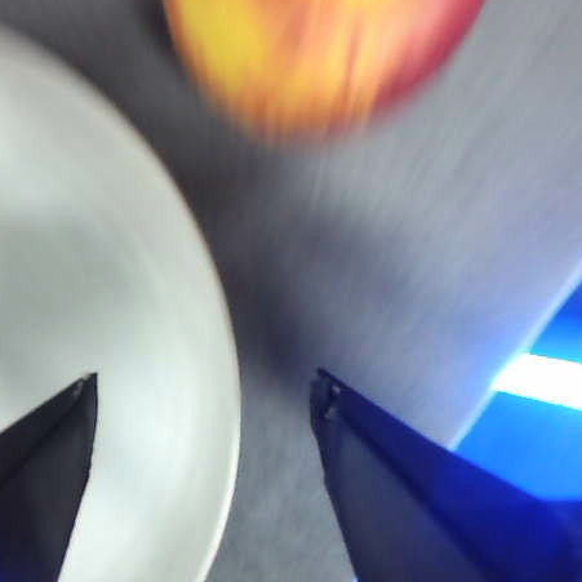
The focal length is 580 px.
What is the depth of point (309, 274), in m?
0.167
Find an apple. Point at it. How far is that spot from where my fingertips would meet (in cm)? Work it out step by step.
Where the fingertips would meet: at (205, 391), depth ≈ 13.3 cm
Apple: at (301, 47), depth ≈ 11.6 cm
Forward = object depth − fingertip depth = 11.6 − 13.3 = -1.7 cm
Right of the fingertips ≈ 1.9 cm
Down from the fingertips ≈ -7.1 cm
Total distance = √(forward² + right² + down²) = √((-1.7)² + 1.9² + (-7.1)²) = 7.5 cm
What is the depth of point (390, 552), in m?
0.075
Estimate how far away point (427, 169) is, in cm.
16.0
